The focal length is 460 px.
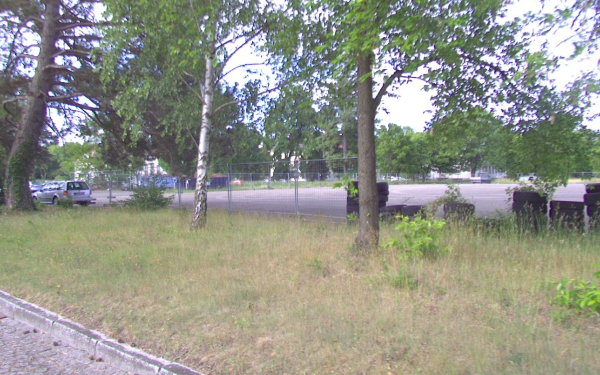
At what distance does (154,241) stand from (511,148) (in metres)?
6.77

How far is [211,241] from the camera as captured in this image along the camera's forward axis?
8.55 meters

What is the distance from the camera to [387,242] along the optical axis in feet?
21.8

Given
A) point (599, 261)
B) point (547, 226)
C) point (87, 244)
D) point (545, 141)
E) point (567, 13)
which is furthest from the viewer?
point (87, 244)

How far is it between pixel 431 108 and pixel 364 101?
6.85ft

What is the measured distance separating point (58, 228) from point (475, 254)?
9255mm

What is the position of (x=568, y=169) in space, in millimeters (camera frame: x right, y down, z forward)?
(4065, -275, 7265)

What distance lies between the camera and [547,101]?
8142 mm

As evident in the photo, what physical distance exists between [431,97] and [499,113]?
197cm

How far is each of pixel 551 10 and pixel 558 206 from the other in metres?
7.24

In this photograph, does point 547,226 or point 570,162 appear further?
point 570,162

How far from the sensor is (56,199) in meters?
23.7

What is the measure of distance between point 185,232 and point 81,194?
16963 millimetres

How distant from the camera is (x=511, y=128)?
321 inches

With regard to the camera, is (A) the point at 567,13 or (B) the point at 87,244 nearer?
(A) the point at 567,13

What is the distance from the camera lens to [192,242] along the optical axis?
8447 mm

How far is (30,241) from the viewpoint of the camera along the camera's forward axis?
30.2 feet

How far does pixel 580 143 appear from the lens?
846 centimetres

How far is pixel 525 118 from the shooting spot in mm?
8426

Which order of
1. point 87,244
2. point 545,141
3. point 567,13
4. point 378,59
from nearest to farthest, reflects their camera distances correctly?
point 567,13
point 378,59
point 545,141
point 87,244

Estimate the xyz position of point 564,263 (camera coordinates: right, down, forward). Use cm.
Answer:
(348, 97, 634)

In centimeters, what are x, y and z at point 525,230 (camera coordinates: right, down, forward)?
(393, 73, 836)

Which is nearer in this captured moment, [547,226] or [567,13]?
[567,13]
